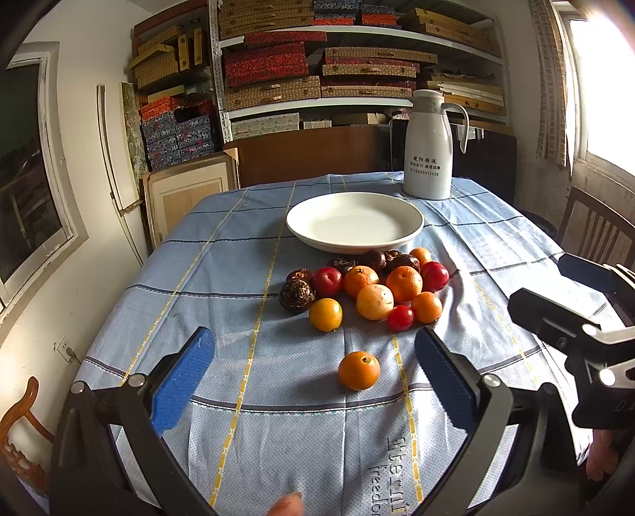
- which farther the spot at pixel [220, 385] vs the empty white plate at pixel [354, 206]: the empty white plate at pixel [354, 206]
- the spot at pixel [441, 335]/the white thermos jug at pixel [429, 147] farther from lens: the white thermos jug at pixel [429, 147]
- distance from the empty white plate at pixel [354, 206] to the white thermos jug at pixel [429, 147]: 26.4 cm
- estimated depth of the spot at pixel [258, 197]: 69.5 cm
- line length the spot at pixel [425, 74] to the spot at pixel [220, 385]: 184.4 cm
